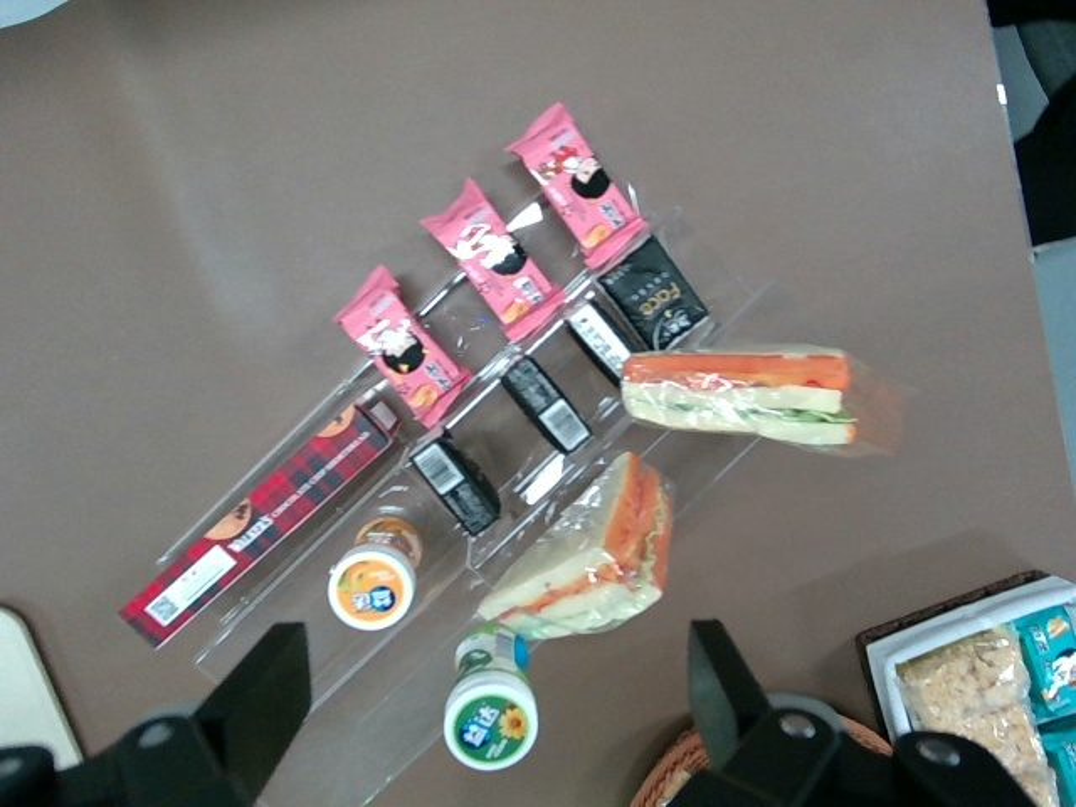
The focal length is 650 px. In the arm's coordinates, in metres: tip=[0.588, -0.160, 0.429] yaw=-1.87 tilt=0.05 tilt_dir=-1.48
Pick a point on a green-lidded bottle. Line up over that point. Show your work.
Green-lidded bottle: at (490, 710)
Spot straight below the gripper: (514, 412)
Offset right in the image ≈ -0.016 m
Offset up in the image ≈ -0.148 m
Image right, in the arm's axes = (cos(yaw), sin(yaw)) = (cos(-1.87), sin(-1.87)) = (-0.295, -0.956)
Image up, in the arm's axes = (-sin(yaw), cos(yaw)) = (0.956, -0.295)
Move = offset right * image right + offset up * image up = -0.016 * (-0.295, -0.956) + (-0.148) * (0.956, -0.295) = (-0.137, 0.059) m
Goal = tip + move = (0.588, -0.160) + (-0.137, 0.059) = (0.451, -0.101) m
Distance to move = sqrt((-0.137)^2 + 0.059^2) = 0.149 m
Already lined up (within 0.02 m)? 0.149 >= 0.02, so no
